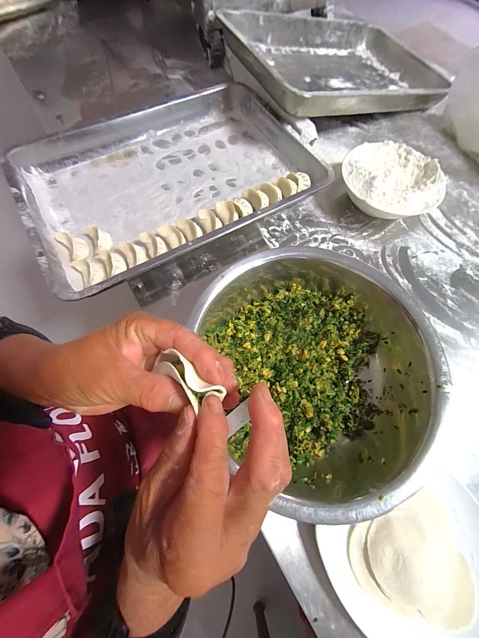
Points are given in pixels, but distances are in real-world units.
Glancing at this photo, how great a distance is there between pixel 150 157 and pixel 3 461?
0.522 m

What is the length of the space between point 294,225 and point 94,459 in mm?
431

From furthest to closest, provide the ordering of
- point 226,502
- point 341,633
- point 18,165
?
point 18,165 > point 341,633 > point 226,502

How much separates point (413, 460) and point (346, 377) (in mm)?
106

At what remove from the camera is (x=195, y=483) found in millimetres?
112

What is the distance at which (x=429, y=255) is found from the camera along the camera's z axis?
39.5 centimetres

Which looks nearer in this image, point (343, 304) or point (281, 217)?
point (343, 304)

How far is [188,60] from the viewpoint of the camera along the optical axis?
59.3cm

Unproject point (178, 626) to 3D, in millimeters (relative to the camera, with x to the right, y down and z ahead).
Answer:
(-41, 208, 157)

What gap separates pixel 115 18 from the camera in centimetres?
70.8

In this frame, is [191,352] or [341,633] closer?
[191,352]

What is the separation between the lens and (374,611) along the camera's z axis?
230 millimetres

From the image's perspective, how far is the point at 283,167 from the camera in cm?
45.8

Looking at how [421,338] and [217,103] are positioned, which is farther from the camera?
[217,103]

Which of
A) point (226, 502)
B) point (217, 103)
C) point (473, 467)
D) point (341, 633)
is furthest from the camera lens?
point (217, 103)

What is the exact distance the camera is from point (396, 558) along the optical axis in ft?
0.772

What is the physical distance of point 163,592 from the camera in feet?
0.483

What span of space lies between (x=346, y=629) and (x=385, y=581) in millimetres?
61

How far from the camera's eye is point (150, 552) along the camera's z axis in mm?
115

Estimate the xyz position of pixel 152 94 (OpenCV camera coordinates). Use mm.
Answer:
(-214, -554, 573)

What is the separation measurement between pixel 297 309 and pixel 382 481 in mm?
199

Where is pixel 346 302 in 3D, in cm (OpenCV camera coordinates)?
(14.6, -2.2, 31.9)

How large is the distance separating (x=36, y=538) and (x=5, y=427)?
9.1 cm
